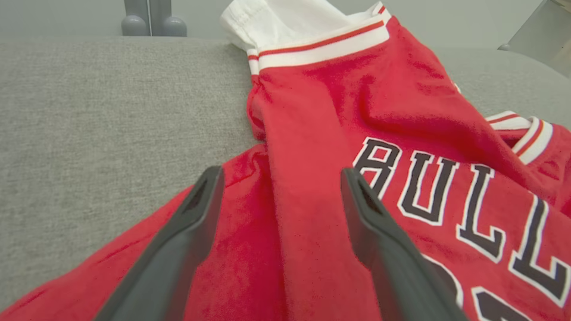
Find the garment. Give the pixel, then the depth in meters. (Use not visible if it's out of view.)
[428, 134], 0.191 m
